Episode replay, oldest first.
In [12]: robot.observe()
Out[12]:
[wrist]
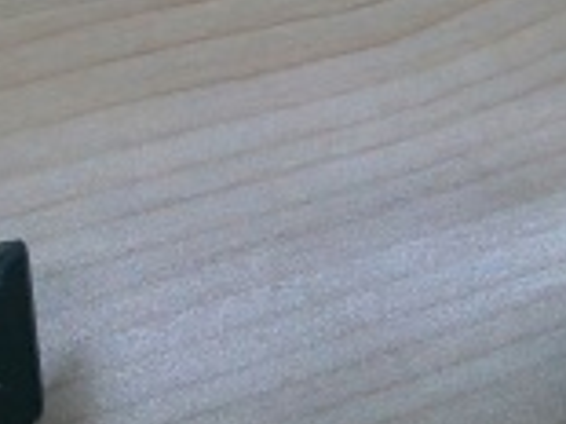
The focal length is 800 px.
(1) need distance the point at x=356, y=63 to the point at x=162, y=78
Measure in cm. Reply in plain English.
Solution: The distance separating the point at x=356, y=63 and the point at x=162, y=78 is roughly 3.2 centimeters.
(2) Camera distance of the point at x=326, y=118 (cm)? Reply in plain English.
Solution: In camera coordinates, the point at x=326, y=118 has a depth of 12.9 centimeters.
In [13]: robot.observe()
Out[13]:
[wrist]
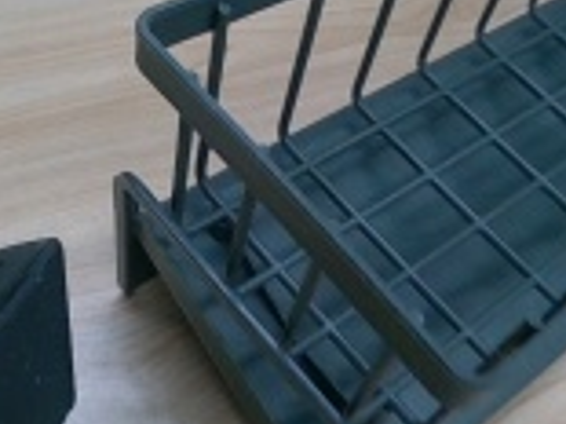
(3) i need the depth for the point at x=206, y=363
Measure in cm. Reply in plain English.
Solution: The point at x=206, y=363 has a depth from the camera of 22.3 centimeters.
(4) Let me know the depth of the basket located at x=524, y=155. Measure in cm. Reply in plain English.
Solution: The basket located at x=524, y=155 has a depth from the camera of 27.9 centimeters.
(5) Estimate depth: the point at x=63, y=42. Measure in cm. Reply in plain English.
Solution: From the look of it, the point at x=63, y=42 is 28.2 centimeters from the camera.
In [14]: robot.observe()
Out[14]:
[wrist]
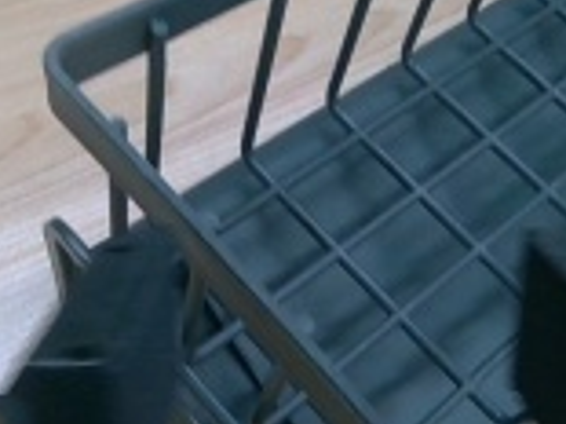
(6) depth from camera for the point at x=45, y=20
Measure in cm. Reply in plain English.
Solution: The point at x=45, y=20 is at a depth of 25.3 centimeters.
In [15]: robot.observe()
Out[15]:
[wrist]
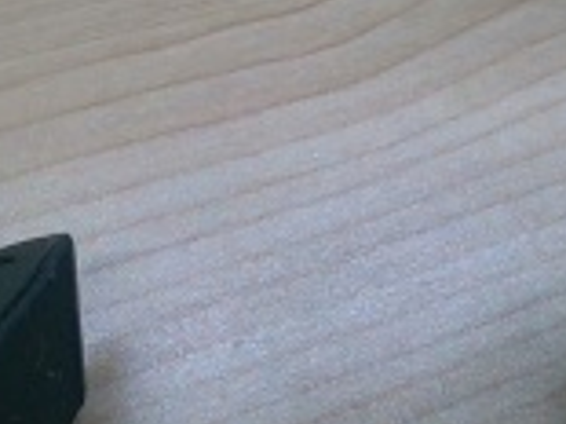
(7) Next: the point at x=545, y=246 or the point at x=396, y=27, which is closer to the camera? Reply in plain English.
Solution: Of the point at x=545, y=246 and the point at x=396, y=27, the camera is closer to the point at x=545, y=246.
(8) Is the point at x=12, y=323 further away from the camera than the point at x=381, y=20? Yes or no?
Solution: no
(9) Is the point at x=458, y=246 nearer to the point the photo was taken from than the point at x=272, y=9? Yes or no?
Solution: yes
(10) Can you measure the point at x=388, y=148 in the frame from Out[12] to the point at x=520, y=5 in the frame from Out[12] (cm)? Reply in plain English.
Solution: From the point at x=388, y=148 in the frame from Out[12] to the point at x=520, y=5 in the frame from Out[12] it is 3.9 centimeters.
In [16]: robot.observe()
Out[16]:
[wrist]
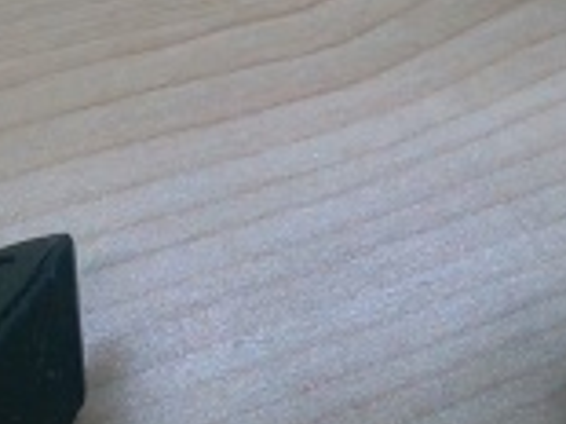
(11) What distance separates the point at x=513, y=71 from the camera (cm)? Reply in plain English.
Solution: Seen from the camera, the point at x=513, y=71 lies at a depth of 13.8 centimeters.
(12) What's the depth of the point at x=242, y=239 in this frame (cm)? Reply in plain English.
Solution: Looking through the camera, the point at x=242, y=239 is about 12.1 centimeters away.
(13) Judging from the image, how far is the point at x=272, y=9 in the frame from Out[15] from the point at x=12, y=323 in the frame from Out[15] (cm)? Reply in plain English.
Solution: Going straight from the point at x=272, y=9 in the frame from Out[15] to the point at x=12, y=323 in the frame from Out[15] covers 8.8 centimeters.
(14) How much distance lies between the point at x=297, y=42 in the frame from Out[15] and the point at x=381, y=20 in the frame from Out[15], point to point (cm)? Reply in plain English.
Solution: The distance from the point at x=297, y=42 in the frame from Out[15] to the point at x=381, y=20 in the frame from Out[15] is 1.6 centimeters.
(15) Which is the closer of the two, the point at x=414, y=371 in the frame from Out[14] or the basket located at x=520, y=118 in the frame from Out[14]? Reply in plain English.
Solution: Depth-wise, of the point at x=414, y=371 in the frame from Out[14] and the basket located at x=520, y=118 in the frame from Out[14], the nearer is the point at x=414, y=371 in the frame from Out[14].
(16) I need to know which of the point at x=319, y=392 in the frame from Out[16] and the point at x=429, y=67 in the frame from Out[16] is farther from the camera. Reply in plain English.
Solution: Comparing the point at x=319, y=392 in the frame from Out[16] with the point at x=429, y=67 in the frame from Out[16], the object at greater depth is the point at x=429, y=67 in the frame from Out[16].
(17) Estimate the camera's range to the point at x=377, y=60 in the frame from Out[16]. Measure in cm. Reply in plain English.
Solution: Looking through the camera, the point at x=377, y=60 in the frame from Out[16] is about 13.9 centimeters away.
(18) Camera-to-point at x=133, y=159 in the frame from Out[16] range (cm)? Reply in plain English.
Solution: The point at x=133, y=159 in the frame from Out[16] appears at a camera distance of 12.8 centimeters.
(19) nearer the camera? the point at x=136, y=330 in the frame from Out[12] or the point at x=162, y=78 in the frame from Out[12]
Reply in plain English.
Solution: Of the point at x=136, y=330 in the frame from Out[12] and the point at x=162, y=78 in the frame from Out[12], the lower depth value goes to the point at x=136, y=330 in the frame from Out[12].
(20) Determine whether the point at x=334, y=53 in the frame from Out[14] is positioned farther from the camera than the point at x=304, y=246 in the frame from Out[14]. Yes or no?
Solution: yes
